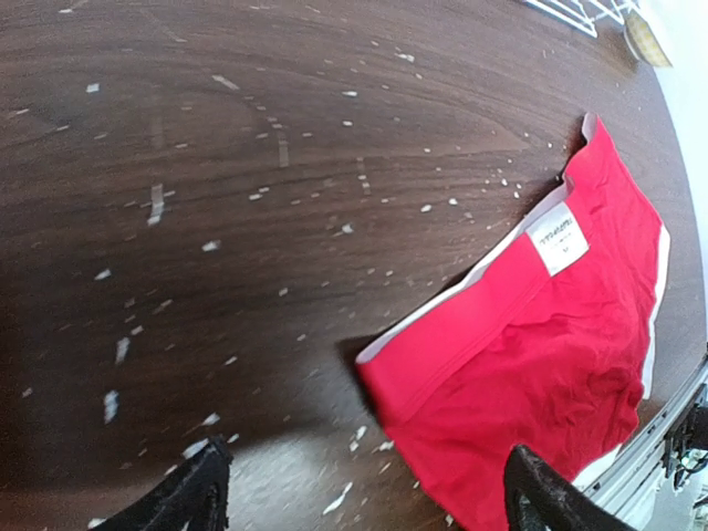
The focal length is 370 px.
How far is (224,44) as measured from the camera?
0.143 m

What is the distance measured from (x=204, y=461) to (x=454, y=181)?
17.4 centimetres

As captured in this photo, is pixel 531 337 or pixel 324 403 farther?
pixel 531 337

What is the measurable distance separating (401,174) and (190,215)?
0.100m

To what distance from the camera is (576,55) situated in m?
0.291

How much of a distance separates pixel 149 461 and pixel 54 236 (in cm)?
9.5

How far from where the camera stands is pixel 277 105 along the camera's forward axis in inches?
6.01

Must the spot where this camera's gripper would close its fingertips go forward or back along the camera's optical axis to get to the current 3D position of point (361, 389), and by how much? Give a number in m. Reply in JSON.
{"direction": "forward", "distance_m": 0.065}

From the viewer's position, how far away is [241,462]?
0.435 ft

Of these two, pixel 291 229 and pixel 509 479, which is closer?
pixel 509 479

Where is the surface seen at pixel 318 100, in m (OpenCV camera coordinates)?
(-0.022, -0.083, 0.162)

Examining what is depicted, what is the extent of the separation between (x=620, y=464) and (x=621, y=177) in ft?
0.897

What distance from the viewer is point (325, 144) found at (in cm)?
16.2

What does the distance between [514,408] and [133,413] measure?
0.191 meters

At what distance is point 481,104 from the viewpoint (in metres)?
0.211

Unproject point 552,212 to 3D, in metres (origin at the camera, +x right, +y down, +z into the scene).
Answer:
(0.118, -0.039, 0.211)

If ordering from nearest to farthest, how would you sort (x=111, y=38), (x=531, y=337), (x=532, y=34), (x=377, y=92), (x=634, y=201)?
(x=111, y=38) → (x=377, y=92) → (x=531, y=337) → (x=532, y=34) → (x=634, y=201)

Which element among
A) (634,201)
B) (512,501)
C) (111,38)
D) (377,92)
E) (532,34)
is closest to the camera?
(512,501)

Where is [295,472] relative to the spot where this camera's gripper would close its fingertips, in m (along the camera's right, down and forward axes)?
(-0.030, 0.032, 0.048)

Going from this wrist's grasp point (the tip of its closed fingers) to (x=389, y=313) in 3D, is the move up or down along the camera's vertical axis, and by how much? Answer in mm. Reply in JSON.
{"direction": "up", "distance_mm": 35}

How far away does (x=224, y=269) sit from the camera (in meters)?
0.138

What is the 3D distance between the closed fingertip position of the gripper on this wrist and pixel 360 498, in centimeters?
7.9

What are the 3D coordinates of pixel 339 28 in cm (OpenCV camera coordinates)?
(-1.4, -13.4, 17.1)

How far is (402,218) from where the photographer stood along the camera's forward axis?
0.176 metres

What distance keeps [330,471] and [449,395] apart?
0.069 meters

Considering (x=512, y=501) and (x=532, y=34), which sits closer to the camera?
(x=512, y=501)

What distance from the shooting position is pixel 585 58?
30.1cm
